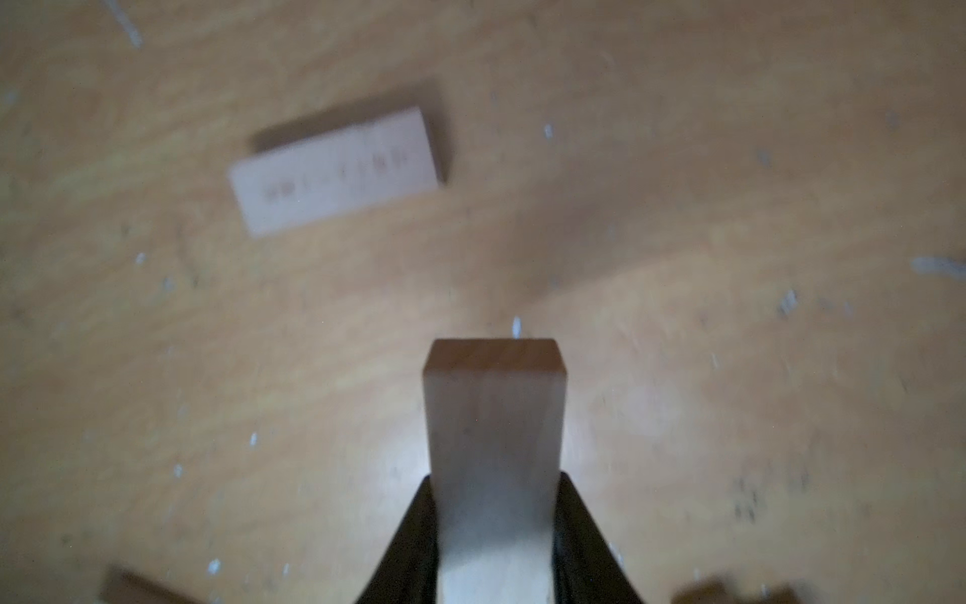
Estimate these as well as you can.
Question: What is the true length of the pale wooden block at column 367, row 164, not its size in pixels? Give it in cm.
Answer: approx. 7.3 centimeters

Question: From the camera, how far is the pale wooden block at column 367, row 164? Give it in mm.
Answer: approx. 118 millimeters

